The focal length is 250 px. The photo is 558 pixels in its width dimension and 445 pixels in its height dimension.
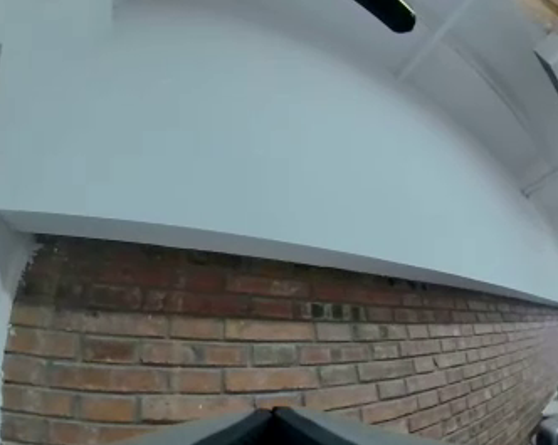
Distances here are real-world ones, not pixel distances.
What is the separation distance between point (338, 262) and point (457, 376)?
726 mm

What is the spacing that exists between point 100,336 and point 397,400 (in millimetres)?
809

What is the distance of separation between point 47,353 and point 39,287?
14.5cm

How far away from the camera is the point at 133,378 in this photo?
0.392 meters

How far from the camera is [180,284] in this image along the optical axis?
543 millimetres

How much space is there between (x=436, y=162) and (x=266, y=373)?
1.335 meters

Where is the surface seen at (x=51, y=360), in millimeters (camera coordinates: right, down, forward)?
(-455, 242, 344)

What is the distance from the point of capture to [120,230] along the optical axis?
1.491ft

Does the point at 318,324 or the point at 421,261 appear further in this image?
the point at 421,261

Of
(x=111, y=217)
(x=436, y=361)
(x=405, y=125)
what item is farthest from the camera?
(x=405, y=125)

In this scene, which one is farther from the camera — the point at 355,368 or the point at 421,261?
the point at 421,261

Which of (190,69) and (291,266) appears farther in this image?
(190,69)

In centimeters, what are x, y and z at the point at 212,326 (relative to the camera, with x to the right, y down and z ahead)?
(-15.0, 22.8, 51.9)

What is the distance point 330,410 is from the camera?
1.652ft

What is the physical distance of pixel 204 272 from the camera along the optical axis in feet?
1.912

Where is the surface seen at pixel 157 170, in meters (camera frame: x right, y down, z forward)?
(-0.249, -0.116, 0.509)

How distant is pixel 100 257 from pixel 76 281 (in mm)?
74

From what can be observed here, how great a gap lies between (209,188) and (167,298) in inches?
10.09

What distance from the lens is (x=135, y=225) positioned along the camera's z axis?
44.7cm

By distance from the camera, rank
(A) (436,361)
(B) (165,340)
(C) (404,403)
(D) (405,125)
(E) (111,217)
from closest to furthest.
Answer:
1. (E) (111,217)
2. (B) (165,340)
3. (C) (404,403)
4. (A) (436,361)
5. (D) (405,125)

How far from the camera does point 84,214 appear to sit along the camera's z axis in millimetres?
399

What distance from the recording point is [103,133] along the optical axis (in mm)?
506

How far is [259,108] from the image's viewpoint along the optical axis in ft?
2.574
